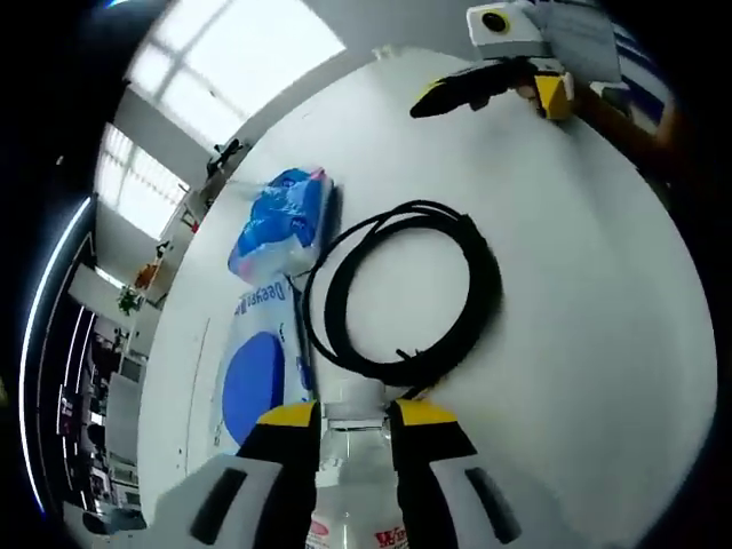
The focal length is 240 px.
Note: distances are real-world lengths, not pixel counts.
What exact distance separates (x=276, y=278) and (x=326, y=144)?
33.1 cm

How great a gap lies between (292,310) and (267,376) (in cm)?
6.1

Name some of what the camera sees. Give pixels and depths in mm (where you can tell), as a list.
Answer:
- white table (595, 297)
- blue crinkled pack (280, 223): 214 mm
- clear plastic bottle (352, 485)
- coiled black cable (402, 291)
- white-and-blue flat pack (256, 372): 190 mm

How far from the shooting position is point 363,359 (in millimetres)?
148

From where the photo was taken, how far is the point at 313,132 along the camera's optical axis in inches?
20.30

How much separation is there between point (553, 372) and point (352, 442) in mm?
120

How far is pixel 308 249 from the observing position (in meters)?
0.22

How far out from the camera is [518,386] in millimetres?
100

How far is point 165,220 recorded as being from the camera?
2823 mm

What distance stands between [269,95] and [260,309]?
7.735 feet

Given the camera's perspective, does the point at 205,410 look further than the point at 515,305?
Yes

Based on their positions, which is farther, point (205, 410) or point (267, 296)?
point (205, 410)

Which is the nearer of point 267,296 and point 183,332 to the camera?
point 267,296

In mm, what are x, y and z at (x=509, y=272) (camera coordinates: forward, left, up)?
(129, -92, 10)

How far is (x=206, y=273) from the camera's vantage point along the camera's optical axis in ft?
1.51

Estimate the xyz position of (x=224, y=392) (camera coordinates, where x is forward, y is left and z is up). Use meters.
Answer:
(0.198, 0.136, -0.103)

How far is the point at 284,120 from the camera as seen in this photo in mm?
1082

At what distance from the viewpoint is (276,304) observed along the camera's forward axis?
215 millimetres
